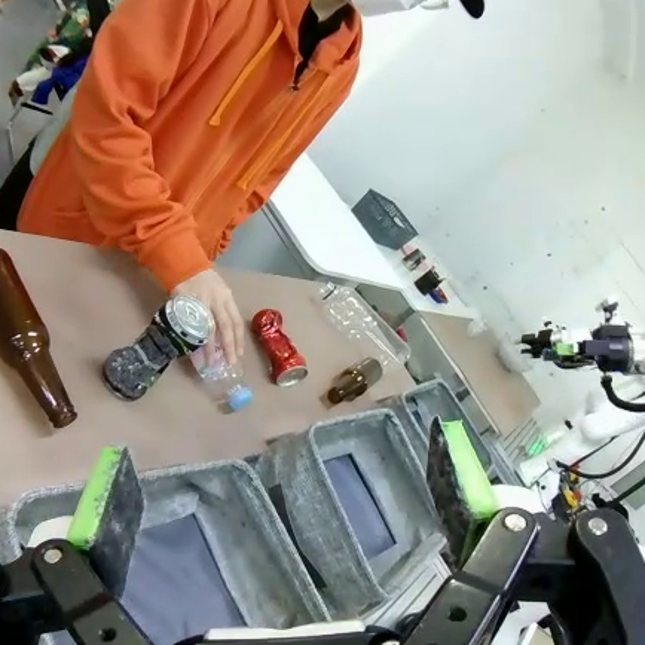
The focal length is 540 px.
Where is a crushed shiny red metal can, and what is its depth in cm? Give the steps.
Pixel: (278, 347)
Opposite edges: (263, 309), (293, 382)
Size in pixels = sqrt((293 - 263)^2 + (382 - 309)^2) = 79 px
Real size ≈ 12.6 cm
Depth = focal length * real size / size in pixels = 540 * 12.6 / 79 = 86.1 cm
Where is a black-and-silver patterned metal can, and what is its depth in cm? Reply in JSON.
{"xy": [149, 352], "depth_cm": 54.9}
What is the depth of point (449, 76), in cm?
231.8
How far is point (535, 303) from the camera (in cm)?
311.2
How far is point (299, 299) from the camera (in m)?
1.071
